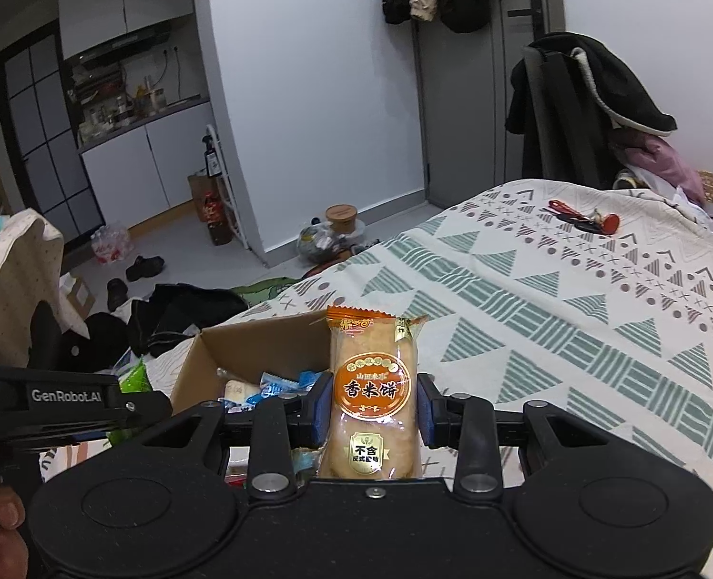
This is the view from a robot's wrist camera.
which farther the patterned bedspread @ column 580, row 314 vs the spot at column 389, row 52: the spot at column 389, row 52
distant one of the spot at column 392, row 242, the orange rice-cracker packet @ column 372, row 395: the spot at column 392, row 242
Distance (the spot at column 476, row 386, the orange rice-cracker packet @ column 372, row 395): 0.257 m
distance from the patterned bedspread @ column 580, row 314 to the spot at column 389, row 52: 1.491 m
the spot at column 656, row 278 depth: 0.412 m
camera-to-spot at column 476, row 386 distance: 0.344 m
